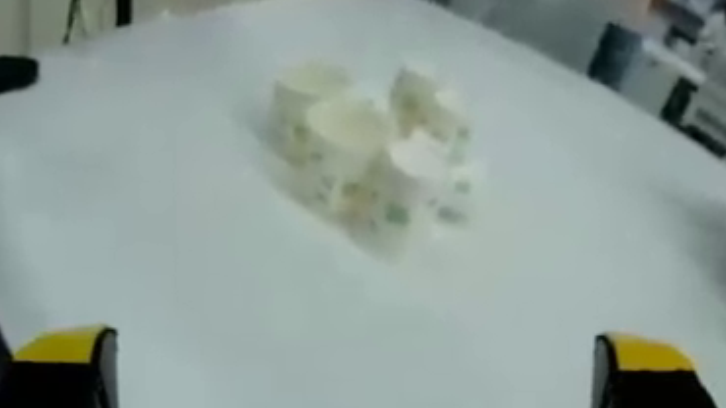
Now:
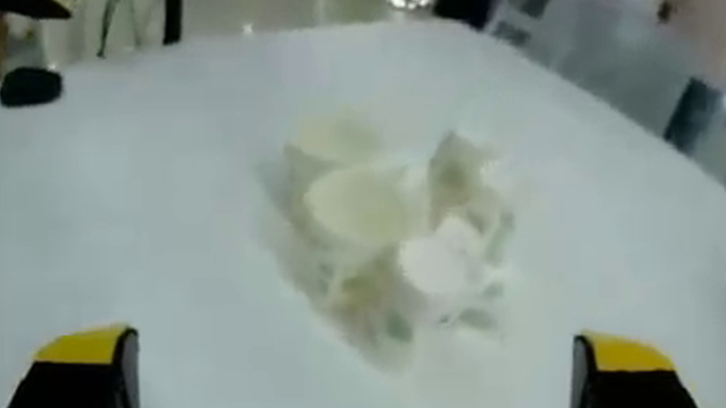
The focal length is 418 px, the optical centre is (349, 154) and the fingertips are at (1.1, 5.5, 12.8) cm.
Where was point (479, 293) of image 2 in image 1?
[451, 189]
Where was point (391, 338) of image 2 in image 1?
[391, 224]
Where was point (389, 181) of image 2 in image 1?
[364, 107]
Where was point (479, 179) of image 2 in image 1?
[435, 101]
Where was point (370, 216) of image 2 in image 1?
[359, 132]
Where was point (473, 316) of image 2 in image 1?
[449, 213]
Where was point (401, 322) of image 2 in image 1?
[397, 209]
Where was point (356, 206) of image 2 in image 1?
[346, 124]
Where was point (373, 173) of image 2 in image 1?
[350, 102]
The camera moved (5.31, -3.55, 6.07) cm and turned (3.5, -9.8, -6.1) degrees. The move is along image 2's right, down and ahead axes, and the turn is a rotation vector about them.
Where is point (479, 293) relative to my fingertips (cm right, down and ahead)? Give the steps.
In image 1: (451, 189)
Lens distortion: too large to triangulate
Depth by eye ≈ 28.0 cm
Right of the camera ≈ 9.4 cm
Down from the camera ≈ 10.1 cm
Offset = (right, down, depth) - fingertips = (9.4, 10.1, 28.0) - (1.1, 5.5, 12.8) = (8.3, 4.6, 15.2) cm
Would closing now pinch that exact spot? no
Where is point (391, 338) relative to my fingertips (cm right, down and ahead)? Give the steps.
In image 1: (391, 224)
Lens distortion: too large to triangulate
Depth by eye ≈ 24.9 cm
Right of the camera ≈ 2.7 cm
Down from the camera ≈ 11.8 cm
Offset = (right, down, depth) - fingertips = (2.7, 11.8, 24.9) - (1.1, 5.5, 12.8) = (1.6, 6.3, 12.1) cm
Would closing now pinch that exact spot? no
